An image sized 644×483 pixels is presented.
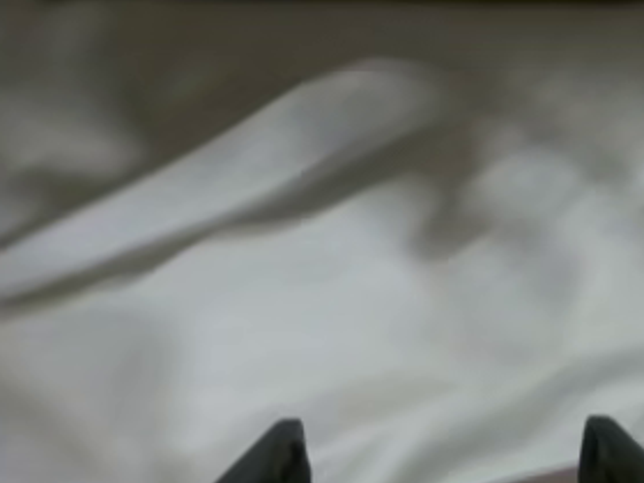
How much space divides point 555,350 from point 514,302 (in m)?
0.029

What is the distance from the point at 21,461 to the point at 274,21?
124 millimetres

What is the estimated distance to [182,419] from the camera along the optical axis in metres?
0.191

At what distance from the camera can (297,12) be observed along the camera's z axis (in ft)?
0.439

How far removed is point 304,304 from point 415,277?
0.084 ft

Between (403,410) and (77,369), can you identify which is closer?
(77,369)

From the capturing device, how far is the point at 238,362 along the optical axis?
18.1 centimetres

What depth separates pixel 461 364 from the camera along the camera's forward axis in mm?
198

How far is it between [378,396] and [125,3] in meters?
0.118

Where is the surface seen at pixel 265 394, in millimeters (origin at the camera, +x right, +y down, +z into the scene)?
(-13, 37, 190)

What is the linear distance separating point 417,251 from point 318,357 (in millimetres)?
38

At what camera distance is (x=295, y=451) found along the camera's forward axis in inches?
3.50

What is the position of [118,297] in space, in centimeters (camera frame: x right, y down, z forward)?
(-4.1, 1.1, 16.3)

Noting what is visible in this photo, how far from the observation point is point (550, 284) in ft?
0.603

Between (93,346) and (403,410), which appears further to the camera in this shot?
(403,410)

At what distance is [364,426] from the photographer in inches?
8.23

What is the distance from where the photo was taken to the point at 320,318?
6.93 inches

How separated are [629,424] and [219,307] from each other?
0.148 m

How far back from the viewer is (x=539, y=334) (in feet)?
0.642

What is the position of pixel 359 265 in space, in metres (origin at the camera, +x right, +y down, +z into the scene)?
(0.009, 0.005, 0.167)
